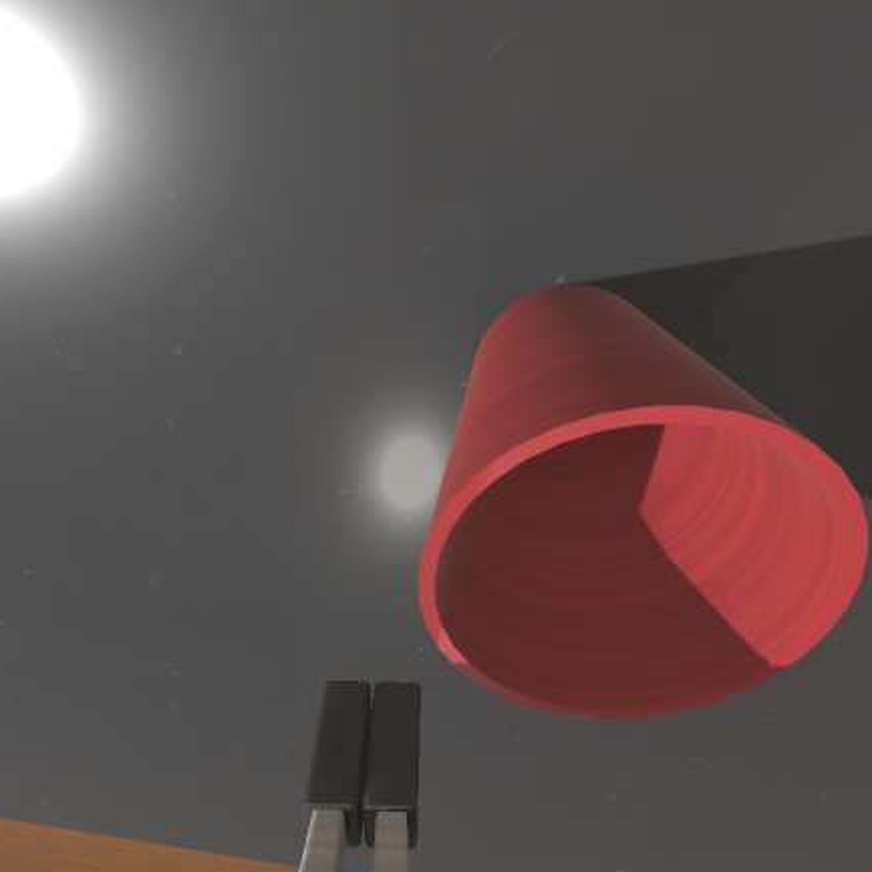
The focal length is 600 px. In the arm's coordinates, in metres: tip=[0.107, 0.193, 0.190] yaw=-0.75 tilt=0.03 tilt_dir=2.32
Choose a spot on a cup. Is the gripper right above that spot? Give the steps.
Cup: at (627, 520)
Going straight down, the gripper lands at: (407, 448)
Gap right in the image ~ 0.065 m
Gap up in the image ~ 0.005 m (measured in the arm's xy plane; from this camera angle, the point appears below the landing spot)
Image right, in the arm's axes = (cos(yaw), sin(yaw)) = (cos(-0.75), sin(-0.75)) = (0.732, -0.682)
Image up, in the arm's axes = (-sin(yaw), cos(yaw)) = (0.682, 0.732)
Move = gap right * image right + gap up * image up = 0.065 * (0.732, -0.682) + 0.005 * (0.682, 0.732) = (0.051, -0.041) m
New position = tip + move = (0.107, 0.193) + (0.051, -0.041) = (0.158, 0.152) m
Length of the move = sqrt(0.051**2 + (-0.041)**2) = 0.065 m
Lined up (within 0.02 m)? 0.065 >= 0.02, so no
